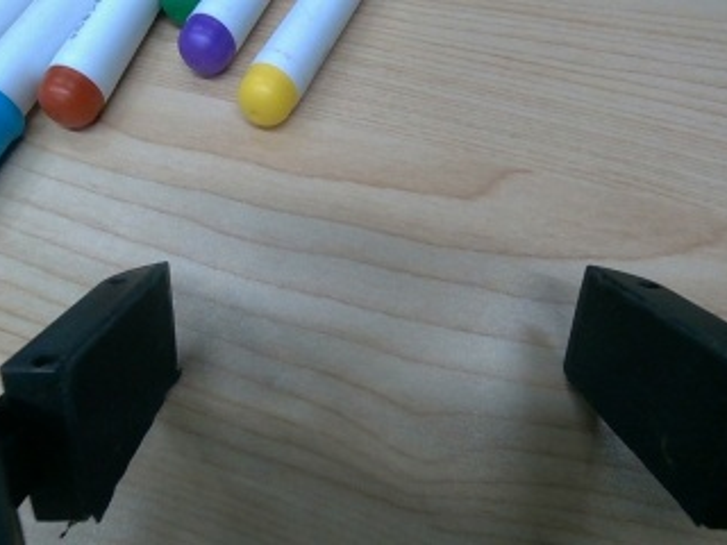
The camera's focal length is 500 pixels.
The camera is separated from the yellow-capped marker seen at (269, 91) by 12.1 centimeters.
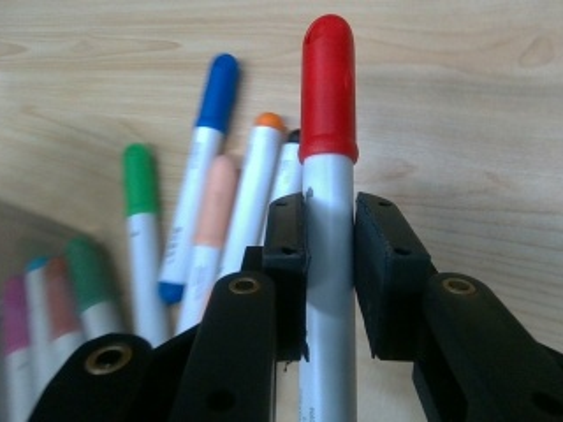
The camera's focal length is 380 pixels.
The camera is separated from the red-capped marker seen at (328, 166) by 9.6 centimeters.
